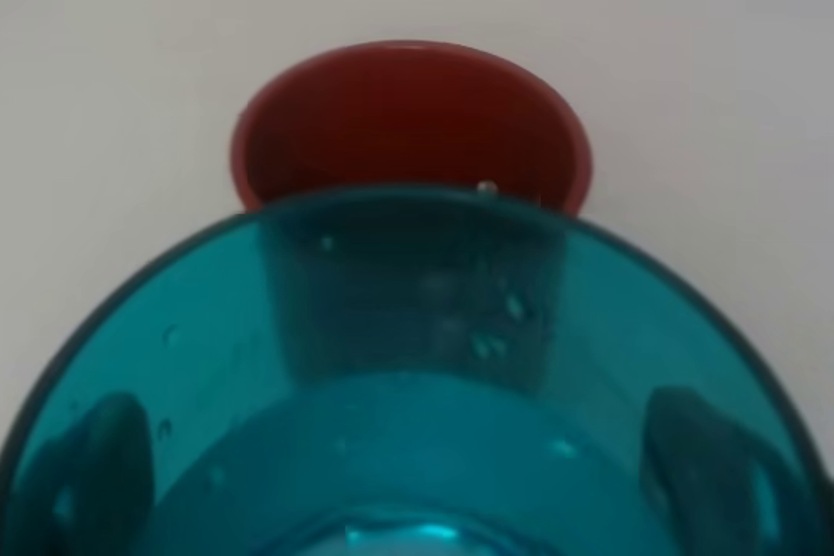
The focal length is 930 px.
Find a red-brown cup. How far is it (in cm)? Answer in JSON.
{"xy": [410, 136], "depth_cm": 26.0}
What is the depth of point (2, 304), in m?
0.294
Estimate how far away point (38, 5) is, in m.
0.425
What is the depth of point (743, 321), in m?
0.281
